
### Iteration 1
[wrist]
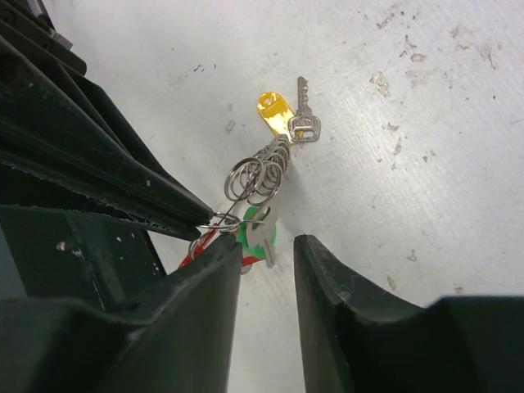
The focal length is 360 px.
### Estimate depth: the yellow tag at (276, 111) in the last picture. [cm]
Roughly 28.4 cm.

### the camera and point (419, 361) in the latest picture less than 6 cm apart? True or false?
True.


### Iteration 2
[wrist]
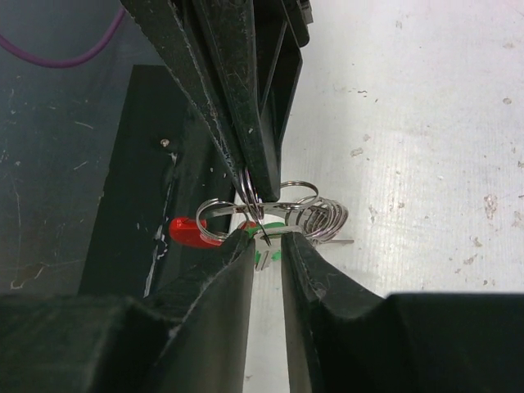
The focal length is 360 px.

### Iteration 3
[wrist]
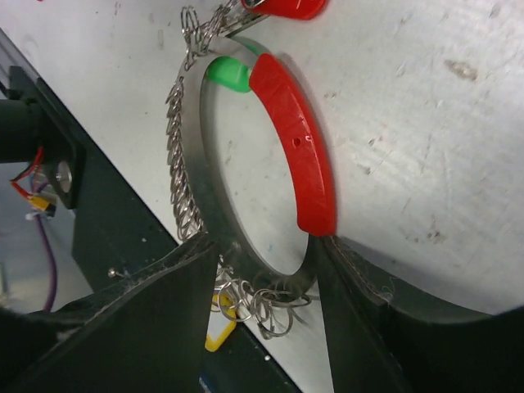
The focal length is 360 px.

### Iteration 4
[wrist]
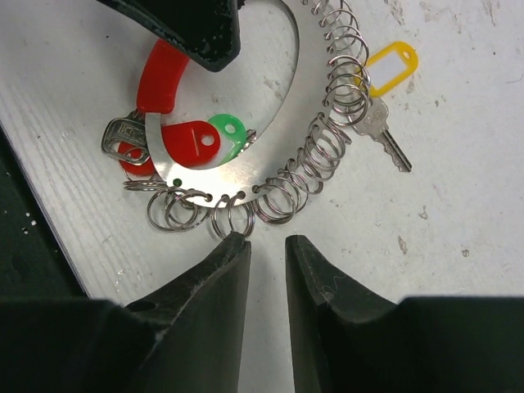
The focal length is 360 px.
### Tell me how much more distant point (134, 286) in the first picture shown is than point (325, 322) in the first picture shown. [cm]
Roughly 24.4 cm.

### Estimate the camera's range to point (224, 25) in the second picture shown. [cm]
Roughly 12.1 cm.

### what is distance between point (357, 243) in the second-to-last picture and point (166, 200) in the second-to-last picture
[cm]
Roughly 14.1 cm.

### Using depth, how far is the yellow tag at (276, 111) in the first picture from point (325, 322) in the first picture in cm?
Roughly 23.8 cm.

